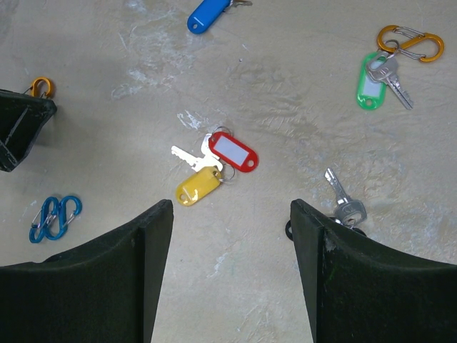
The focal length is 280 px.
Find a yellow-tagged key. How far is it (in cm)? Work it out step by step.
Location: (203, 181)
Edges: (177, 200), (219, 171)
Size in the image = √((219 − 177)² + (200 − 171)²) = 51 px
True size ≈ 4.9 cm
Depth = focal length × true size ÷ size in the image = 280 × 4.9 ÷ 51 = 26.9 cm
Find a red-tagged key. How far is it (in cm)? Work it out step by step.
Location: (238, 155)
Edges: (211, 137), (255, 167)
Size in the image = √((255 − 211)² + (167 − 137)²) = 53 px
True size ≈ 4.9 cm
Depth = focal length × true size ÷ size in the image = 280 × 4.9 ÷ 53 = 25.9 cm
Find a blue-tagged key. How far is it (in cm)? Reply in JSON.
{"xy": [205, 13], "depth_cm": 25.8}
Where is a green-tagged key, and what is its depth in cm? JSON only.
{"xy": [370, 92], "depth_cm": 23.6}
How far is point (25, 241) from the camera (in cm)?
29.4
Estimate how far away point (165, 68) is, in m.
0.270
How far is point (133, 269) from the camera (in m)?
0.092
